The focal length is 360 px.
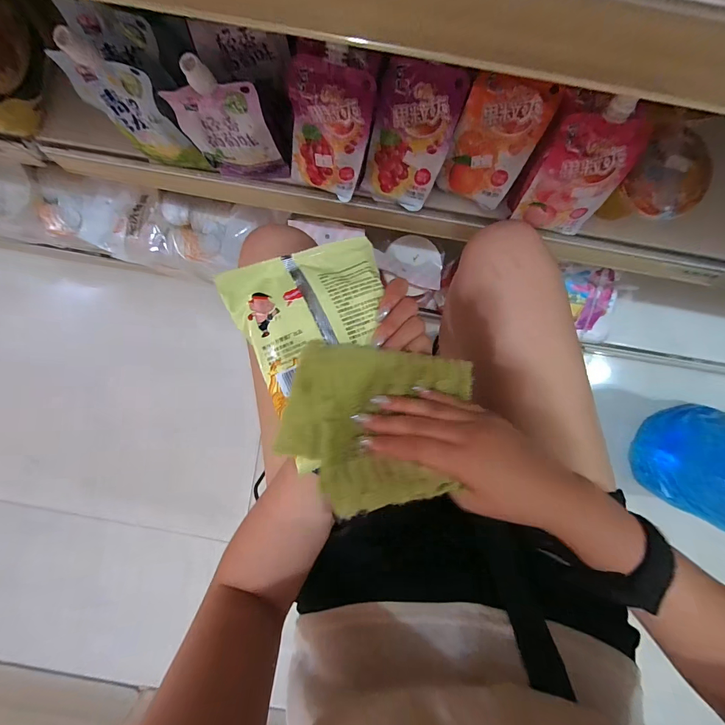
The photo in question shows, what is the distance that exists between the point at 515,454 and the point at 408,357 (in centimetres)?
10.3

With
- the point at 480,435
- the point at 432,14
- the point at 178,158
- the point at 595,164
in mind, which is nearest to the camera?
the point at 432,14

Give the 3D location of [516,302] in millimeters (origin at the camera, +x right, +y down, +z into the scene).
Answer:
(155, -61, 361)

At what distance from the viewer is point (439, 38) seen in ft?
0.539

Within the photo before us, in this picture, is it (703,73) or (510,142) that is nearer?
(703,73)

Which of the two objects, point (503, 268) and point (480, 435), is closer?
point (480, 435)

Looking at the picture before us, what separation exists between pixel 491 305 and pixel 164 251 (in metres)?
0.519

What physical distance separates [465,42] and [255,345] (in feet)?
0.743

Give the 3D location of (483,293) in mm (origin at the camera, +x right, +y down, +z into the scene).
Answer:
(127, -73, 375)

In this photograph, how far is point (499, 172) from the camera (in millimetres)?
377

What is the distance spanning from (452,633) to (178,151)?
0.520 metres

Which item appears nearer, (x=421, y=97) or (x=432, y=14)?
(x=432, y=14)

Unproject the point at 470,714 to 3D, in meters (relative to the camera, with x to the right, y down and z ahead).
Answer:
(0.063, 0.207, 0.210)

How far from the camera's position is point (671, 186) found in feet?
1.139

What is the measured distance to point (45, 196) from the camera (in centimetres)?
60.2

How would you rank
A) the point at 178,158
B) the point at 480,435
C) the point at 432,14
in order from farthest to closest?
1. the point at 178,158
2. the point at 480,435
3. the point at 432,14

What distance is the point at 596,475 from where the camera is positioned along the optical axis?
347 millimetres

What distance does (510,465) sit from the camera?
0.816ft

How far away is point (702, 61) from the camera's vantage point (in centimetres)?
16.2

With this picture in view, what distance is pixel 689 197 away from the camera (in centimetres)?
34.6

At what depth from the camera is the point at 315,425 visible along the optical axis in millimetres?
275

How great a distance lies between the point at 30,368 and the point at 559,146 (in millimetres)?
1396

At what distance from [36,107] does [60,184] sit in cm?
23.8
